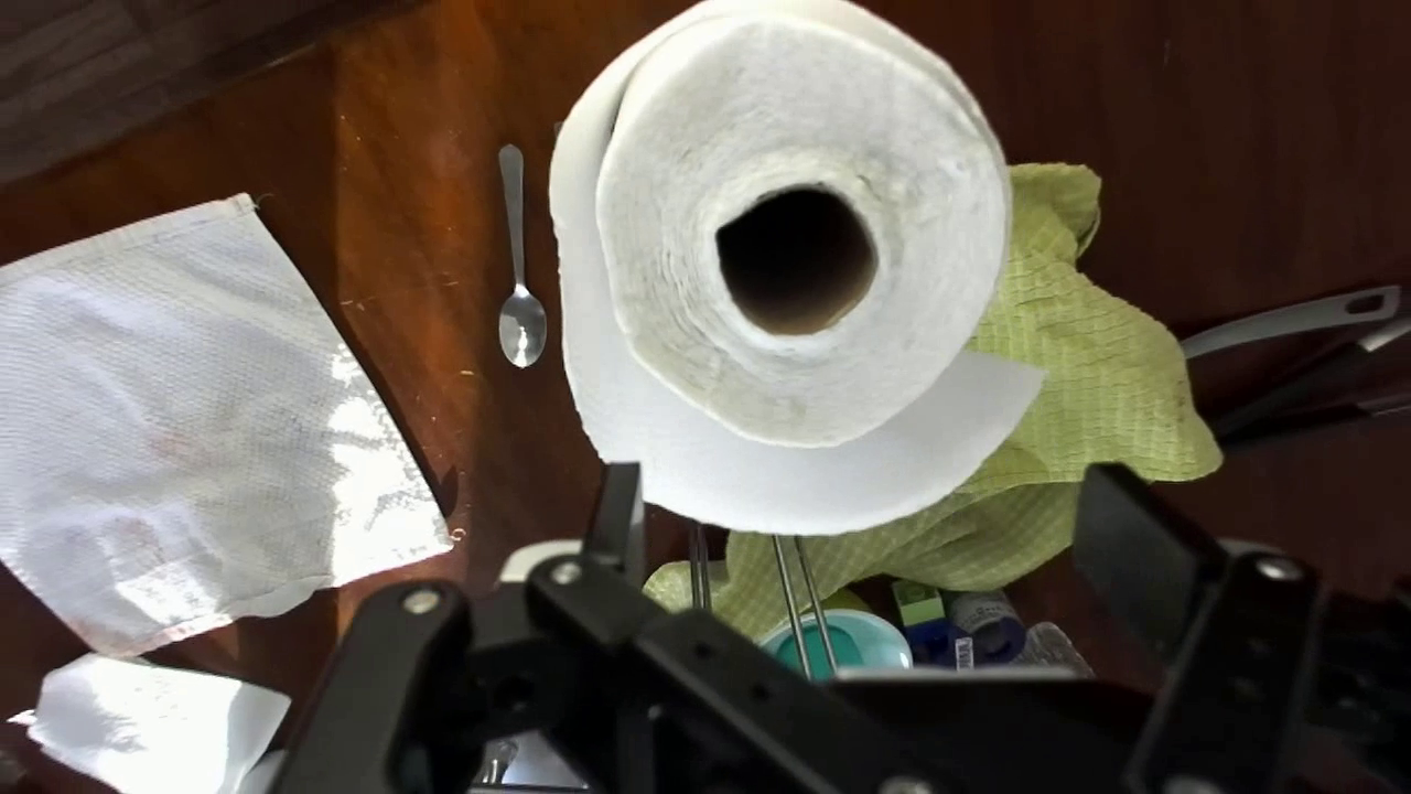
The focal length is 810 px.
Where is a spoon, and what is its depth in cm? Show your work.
Position in the image: (521, 329)
Edge pixels: (521, 151), (523, 367)
Size in the image = √((523 − 521)² + (367 − 151)²) = 216 px
Actual size ≈ 13.4 cm
Depth = focal length × actual size ÷ size in the image = 810 × 13.4 ÷ 216 = 50.2 cm
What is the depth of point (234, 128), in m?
0.461
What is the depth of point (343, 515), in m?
0.570
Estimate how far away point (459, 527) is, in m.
0.587
